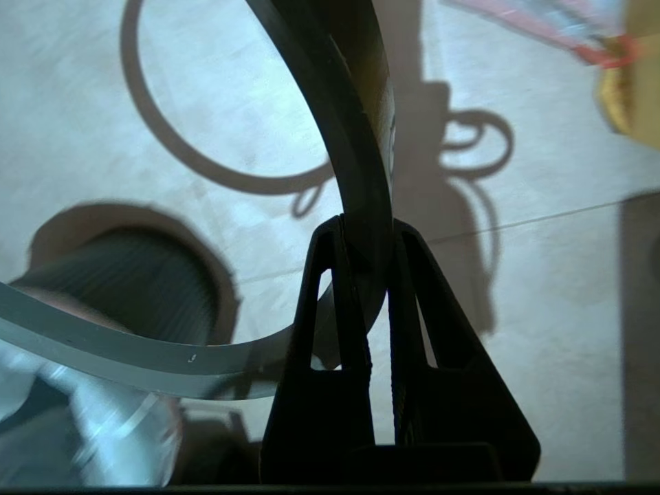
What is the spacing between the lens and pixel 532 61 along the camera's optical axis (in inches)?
18.48

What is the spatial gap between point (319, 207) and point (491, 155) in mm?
209

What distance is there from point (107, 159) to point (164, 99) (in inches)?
4.13

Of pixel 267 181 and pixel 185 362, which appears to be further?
pixel 267 181

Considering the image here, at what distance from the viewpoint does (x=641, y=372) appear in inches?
23.69

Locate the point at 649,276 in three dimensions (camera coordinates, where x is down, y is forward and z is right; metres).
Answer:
(0.036, 0.553, 0.400)

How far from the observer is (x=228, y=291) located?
591mm

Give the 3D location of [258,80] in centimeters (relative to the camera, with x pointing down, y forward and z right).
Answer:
(-18.5, 49.2, -8.0)

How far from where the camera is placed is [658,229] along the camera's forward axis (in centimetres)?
52.8

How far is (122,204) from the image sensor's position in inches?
21.75

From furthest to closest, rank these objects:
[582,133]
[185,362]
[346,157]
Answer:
[582,133] > [185,362] > [346,157]

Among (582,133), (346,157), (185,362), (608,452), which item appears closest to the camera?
(346,157)

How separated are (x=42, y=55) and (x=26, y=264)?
0.884 ft

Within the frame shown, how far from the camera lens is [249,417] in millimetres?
680

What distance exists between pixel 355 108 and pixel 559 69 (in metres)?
0.47

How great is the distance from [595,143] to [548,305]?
0.21 m

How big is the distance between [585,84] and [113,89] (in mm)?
519

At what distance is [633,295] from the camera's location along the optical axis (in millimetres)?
563

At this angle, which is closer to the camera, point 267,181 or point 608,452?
point 267,181

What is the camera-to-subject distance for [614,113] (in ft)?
1.44

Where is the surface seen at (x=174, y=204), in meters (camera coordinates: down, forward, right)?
(-0.053, 0.550, -0.192)

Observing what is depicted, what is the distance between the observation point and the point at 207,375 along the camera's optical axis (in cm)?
18.3

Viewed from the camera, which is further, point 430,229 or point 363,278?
point 430,229
